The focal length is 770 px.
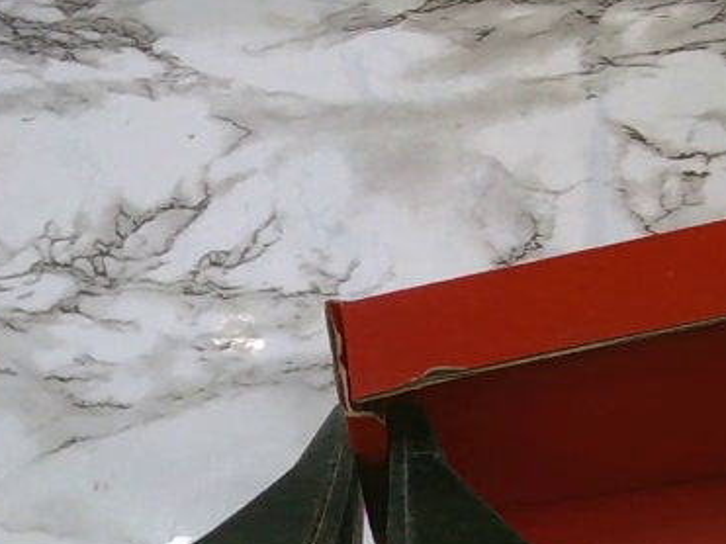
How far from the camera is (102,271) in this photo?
0.240 metres

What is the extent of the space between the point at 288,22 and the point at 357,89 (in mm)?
43

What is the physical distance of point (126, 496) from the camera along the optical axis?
201 mm

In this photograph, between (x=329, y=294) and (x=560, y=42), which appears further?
(x=560, y=42)

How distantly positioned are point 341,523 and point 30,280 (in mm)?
186

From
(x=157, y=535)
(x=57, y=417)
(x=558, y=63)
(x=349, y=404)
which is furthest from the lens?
(x=558, y=63)

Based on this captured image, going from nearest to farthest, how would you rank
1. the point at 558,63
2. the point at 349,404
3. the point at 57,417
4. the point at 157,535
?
1. the point at 349,404
2. the point at 157,535
3. the point at 57,417
4. the point at 558,63

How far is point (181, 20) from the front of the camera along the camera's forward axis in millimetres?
290

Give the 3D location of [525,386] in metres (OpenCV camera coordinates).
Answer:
(0.029, 0.020, 0.132)

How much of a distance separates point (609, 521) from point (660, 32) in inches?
6.18

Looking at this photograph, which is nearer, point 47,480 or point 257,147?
point 47,480

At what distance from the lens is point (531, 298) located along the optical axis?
120 millimetres

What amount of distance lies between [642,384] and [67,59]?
0.800ft

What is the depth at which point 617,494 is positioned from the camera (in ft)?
0.535

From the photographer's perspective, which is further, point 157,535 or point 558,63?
point 558,63

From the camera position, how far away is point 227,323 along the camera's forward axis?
0.220m

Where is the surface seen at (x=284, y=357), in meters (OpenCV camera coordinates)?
(-0.021, 0.023, 0.211)

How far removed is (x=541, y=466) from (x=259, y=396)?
0.280ft

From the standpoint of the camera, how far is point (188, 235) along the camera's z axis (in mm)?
239

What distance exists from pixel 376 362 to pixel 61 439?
0.134 m

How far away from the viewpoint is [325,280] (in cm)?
22.1

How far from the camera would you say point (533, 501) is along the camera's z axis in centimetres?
16.3

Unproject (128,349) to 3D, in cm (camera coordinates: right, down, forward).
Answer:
(-6.7, 2.2, 22.3)
